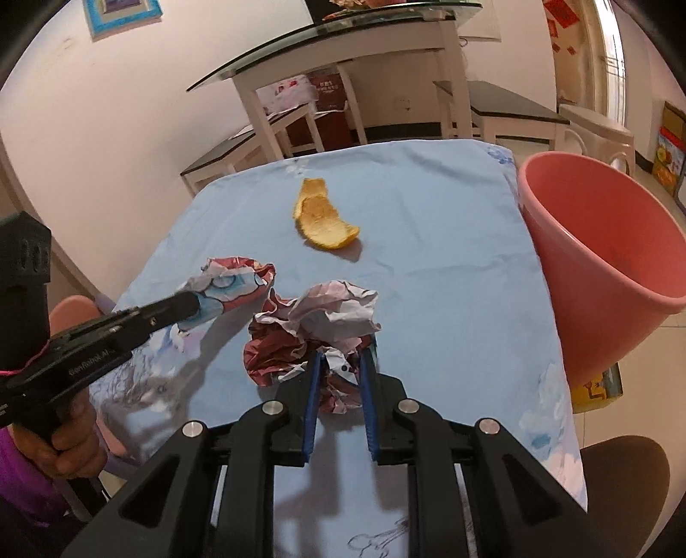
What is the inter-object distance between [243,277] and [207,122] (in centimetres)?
139.0

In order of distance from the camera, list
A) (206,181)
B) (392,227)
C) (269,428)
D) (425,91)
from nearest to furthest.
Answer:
(269,428) → (392,227) → (206,181) → (425,91)

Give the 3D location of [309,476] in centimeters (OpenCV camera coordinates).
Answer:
(-1.7, 10.0, 11.6)

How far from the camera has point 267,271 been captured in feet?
0.70

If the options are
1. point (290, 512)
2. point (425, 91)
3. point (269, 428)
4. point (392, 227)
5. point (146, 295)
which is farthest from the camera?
point (425, 91)

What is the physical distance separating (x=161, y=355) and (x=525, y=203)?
349mm

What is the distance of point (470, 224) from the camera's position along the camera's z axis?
20.3 centimetres

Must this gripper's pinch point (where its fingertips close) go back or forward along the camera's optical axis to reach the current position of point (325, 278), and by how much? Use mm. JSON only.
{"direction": "forward", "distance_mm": 83}

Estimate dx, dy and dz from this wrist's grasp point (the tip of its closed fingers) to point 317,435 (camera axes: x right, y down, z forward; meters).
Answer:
(-0.014, 0.044, 0.003)

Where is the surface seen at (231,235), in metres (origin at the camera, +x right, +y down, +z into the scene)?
(-0.139, -0.070, 0.309)

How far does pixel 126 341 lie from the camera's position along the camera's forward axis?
0.10 meters

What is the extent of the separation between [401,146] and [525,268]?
0.811 feet

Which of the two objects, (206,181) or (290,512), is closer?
(290,512)

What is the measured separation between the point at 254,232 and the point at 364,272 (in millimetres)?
161

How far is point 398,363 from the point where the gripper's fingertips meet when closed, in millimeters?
38

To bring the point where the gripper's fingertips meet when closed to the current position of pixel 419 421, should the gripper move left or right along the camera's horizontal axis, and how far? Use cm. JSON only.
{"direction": "right", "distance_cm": 2.2}

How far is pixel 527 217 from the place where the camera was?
0.17m

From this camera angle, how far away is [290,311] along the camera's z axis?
0.420 feet

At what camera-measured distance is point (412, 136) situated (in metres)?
1.59

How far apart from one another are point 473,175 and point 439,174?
0.04 metres

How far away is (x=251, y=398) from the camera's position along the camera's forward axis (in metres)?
0.16

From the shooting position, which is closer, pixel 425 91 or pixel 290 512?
pixel 290 512

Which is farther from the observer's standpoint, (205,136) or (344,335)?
(205,136)

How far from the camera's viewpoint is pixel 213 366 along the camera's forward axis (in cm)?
18.3

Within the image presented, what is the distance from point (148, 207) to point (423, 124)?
1721 millimetres

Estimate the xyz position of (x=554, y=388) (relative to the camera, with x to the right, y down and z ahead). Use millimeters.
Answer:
(115, 52, 100)

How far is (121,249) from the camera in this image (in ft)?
2.57
